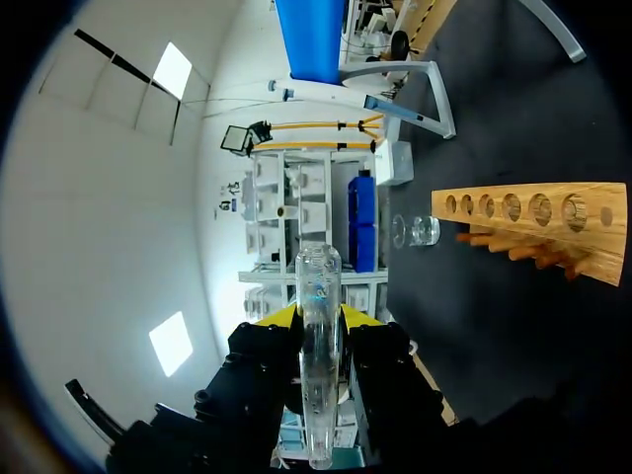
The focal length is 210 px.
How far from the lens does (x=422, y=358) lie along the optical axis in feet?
1.248

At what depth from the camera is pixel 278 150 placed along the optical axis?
178.5 centimetres

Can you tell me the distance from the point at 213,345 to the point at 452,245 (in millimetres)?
3321

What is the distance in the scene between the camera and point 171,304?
1.776 meters

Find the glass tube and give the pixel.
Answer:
[318, 386]

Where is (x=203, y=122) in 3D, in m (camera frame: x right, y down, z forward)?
(-1.601, -1.491, 2.258)

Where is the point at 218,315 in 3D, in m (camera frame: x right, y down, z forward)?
(-1.419, 1.174, 2.495)

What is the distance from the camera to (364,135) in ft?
7.192

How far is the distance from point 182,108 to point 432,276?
2823 mm

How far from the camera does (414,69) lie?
0.880 ft

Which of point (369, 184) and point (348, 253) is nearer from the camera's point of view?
point (369, 184)

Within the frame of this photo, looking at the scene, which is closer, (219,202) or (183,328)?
(183,328)

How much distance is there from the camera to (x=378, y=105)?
0.252 metres

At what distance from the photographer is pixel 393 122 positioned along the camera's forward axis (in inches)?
19.19

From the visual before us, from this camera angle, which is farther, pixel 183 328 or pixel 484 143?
pixel 183 328

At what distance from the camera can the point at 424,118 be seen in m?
0.268

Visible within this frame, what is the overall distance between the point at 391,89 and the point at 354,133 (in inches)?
34.51

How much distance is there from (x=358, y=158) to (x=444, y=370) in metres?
2.185
